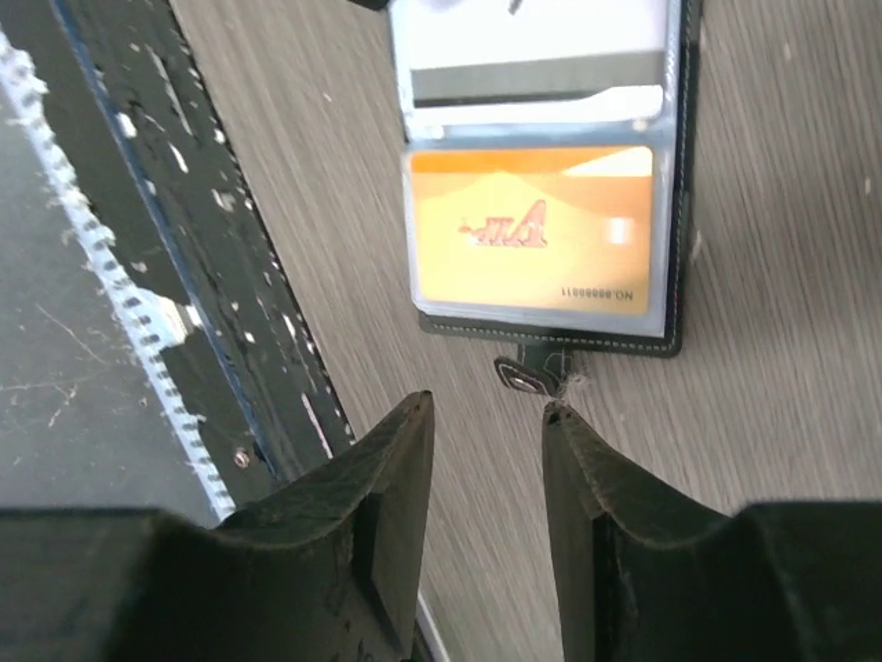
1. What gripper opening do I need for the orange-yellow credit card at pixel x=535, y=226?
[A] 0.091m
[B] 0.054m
[B]
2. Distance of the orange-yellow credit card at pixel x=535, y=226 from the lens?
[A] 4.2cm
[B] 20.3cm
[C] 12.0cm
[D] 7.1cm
[B]
